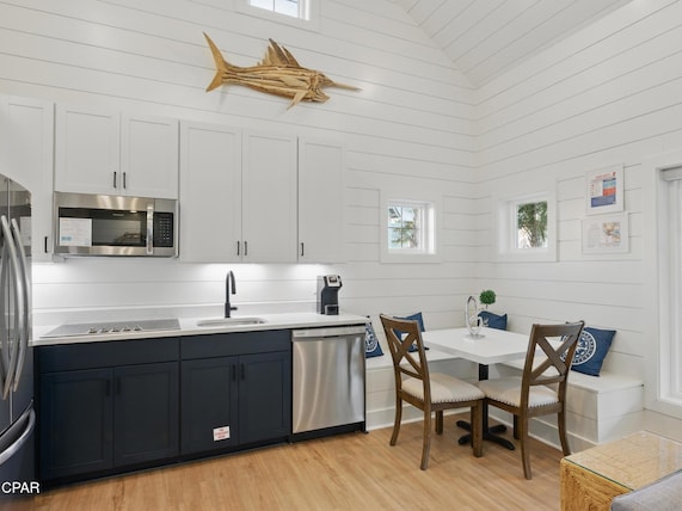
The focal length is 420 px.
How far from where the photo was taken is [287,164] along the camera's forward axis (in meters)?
3.55

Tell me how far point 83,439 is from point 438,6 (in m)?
4.78

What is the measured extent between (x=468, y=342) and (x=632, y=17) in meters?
2.79

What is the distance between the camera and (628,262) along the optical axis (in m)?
3.30

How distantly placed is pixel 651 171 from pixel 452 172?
1.97m

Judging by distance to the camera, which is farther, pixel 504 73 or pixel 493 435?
pixel 504 73

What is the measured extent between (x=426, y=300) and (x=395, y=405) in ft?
4.57

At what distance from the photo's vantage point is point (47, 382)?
2526 millimetres

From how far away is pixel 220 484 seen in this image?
2.68 meters

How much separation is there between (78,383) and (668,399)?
400cm

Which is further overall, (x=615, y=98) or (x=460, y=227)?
(x=460, y=227)

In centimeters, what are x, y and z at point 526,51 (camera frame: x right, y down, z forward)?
(181, -199, 416)

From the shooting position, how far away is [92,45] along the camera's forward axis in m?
3.26

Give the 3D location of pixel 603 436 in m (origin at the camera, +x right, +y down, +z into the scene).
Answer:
(1.86, 1.28, 3.03)

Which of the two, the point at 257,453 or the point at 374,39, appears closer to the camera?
the point at 257,453

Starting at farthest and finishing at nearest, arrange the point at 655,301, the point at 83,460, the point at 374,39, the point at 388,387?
the point at 374,39 → the point at 388,387 → the point at 655,301 → the point at 83,460

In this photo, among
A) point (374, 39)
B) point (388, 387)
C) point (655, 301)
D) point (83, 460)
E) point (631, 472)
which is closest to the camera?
point (631, 472)

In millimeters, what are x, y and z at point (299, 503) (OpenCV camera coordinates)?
(-247, 1458, 2489)

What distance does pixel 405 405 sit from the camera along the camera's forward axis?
146 inches

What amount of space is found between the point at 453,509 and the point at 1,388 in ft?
7.79

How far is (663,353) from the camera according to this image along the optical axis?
3.10 metres

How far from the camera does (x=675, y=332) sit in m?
3.12

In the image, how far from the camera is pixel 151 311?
339 centimetres
